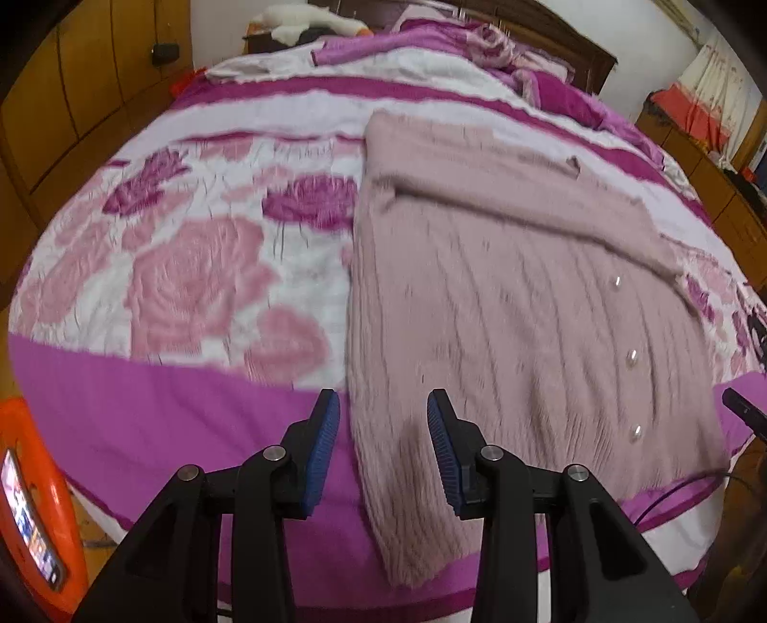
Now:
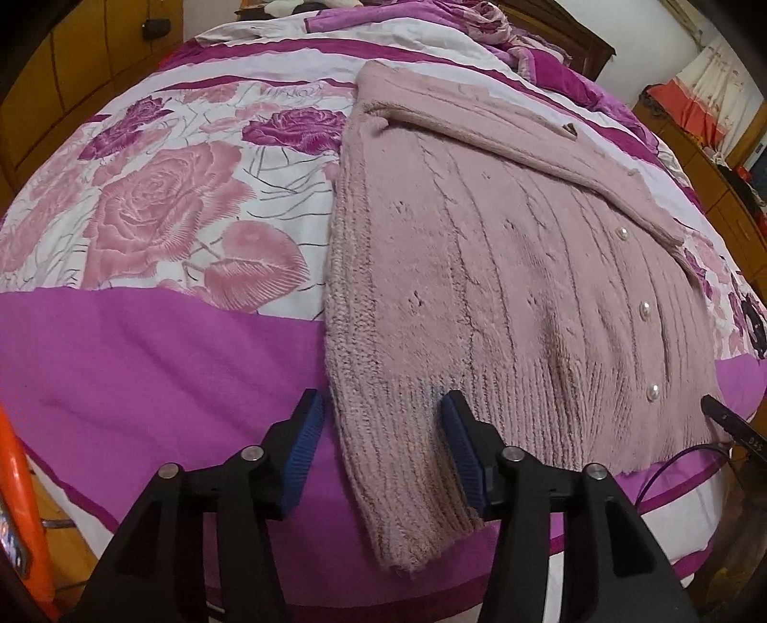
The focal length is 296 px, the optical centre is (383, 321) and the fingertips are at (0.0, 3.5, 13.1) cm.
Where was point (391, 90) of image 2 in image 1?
[397, 150]
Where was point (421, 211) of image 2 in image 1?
[424, 293]
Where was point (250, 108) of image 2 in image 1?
[266, 172]
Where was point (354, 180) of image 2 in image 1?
[367, 266]
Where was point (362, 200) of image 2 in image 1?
[374, 287]
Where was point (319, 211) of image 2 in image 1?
[338, 297]
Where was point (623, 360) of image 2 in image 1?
[605, 408]
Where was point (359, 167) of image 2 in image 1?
[370, 252]
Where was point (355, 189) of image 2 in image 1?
[368, 276]
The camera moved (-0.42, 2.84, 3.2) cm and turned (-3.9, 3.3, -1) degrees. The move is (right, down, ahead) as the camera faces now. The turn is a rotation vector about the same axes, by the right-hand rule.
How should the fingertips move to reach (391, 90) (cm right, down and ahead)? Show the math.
Same point in image 1: (397, 150)
Lens distortion: too large to triangulate
Estimated depth ≈ 21.4 cm
Right of the camera ≈ 0.7 cm
Down from the camera ≈ -21.7 cm
From the fingertips = (right, down, depth) − fingertips = (0.7, -21.7, 21.4) − (0.0, 3.5, 13.1) = (0.7, -25.2, 8.3) cm
Would closing now pinch that exact spot? no
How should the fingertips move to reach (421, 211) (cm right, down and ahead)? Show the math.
Same point in image 1: (424, 293)
Lens distortion: too large to triangulate
Estimated depth ≈ 14.3 cm
Right of the camera ≈ 1.9 cm
Down from the camera ≈ -5.7 cm
From the fingertips = (right, down, depth) − fingertips = (1.9, -5.7, 14.3) − (0.0, 3.5, 13.1) = (1.9, -9.2, 1.2) cm
Would closing now pinch that exact spot? no
